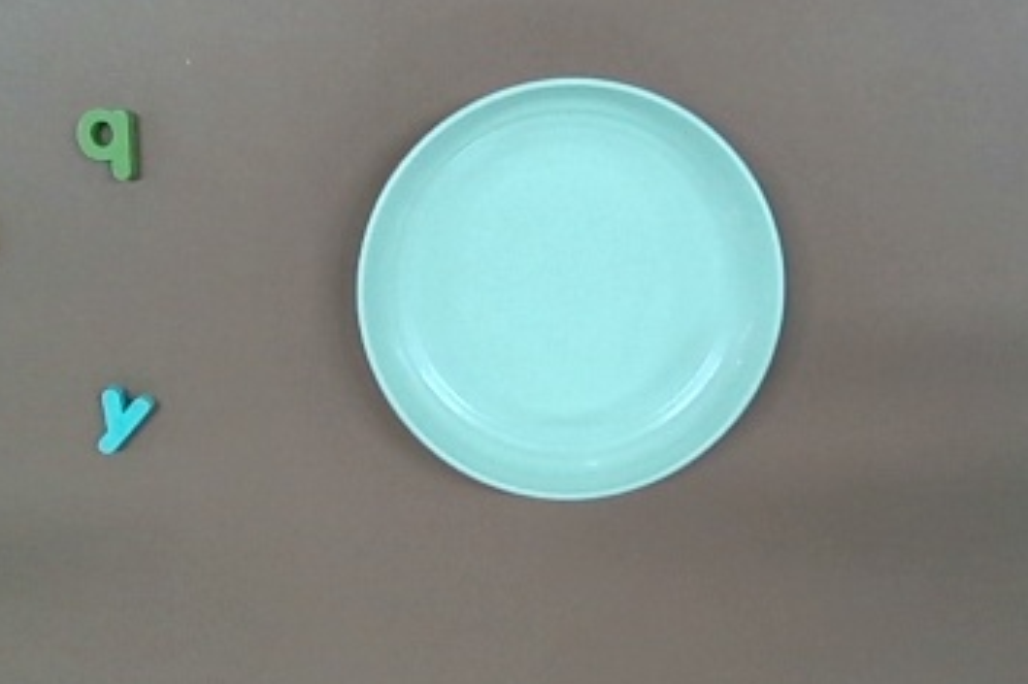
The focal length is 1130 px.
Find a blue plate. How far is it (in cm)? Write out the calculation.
Position in the image: (569, 260)
Edge pixels: (359, 289), (781, 289)
Size in pixels = 781 - 359 = 422 px
Actual size ≈ 19.7 cm
Depth = focal length × actual size / size in pixels = 1130 × 19.7 / 422 = 52.8 cm
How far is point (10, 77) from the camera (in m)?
0.522
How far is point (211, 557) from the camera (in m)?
0.573
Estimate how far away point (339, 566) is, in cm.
57.6
